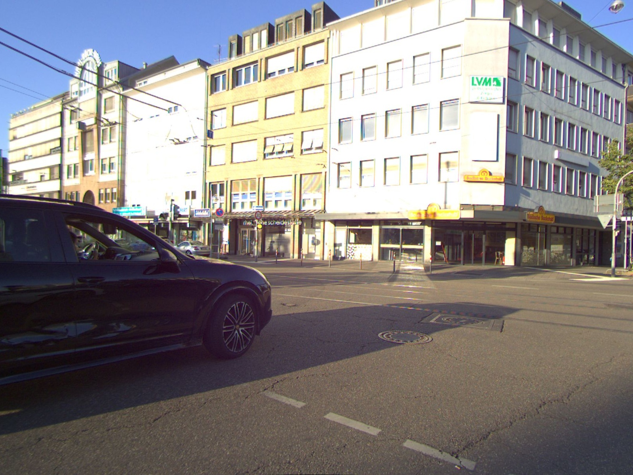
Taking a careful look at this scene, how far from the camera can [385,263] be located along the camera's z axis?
2323 cm

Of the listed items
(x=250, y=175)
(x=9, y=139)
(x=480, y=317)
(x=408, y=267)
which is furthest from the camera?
(x=9, y=139)

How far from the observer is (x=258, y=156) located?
105 ft

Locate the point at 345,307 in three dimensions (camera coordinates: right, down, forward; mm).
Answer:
(602, 1373, 7931)

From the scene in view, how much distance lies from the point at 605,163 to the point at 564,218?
17.3 feet

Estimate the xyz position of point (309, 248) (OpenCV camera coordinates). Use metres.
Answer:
(-0.50, 0.81, 29.59)

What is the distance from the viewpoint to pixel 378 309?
779cm

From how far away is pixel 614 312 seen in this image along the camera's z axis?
845cm

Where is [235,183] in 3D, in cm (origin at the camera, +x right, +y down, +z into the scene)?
(-699, -453, 3386)

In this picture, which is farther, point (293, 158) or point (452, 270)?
point (293, 158)

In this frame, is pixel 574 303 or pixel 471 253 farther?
pixel 471 253

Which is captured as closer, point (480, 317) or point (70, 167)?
point (480, 317)

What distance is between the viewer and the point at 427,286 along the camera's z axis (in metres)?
12.2

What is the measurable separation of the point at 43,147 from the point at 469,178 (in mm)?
55283

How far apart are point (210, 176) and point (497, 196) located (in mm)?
23817

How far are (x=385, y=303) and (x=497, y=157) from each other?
1817cm

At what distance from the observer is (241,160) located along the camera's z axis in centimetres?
3312

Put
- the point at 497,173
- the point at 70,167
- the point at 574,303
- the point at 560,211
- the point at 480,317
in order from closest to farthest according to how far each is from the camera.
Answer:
the point at 480,317, the point at 574,303, the point at 497,173, the point at 560,211, the point at 70,167

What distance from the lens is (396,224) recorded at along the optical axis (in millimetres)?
25304

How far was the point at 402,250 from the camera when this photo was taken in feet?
95.4

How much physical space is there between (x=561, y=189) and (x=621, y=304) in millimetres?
20734

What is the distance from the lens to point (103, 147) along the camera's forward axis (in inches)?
1748

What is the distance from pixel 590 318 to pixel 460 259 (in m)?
17.0
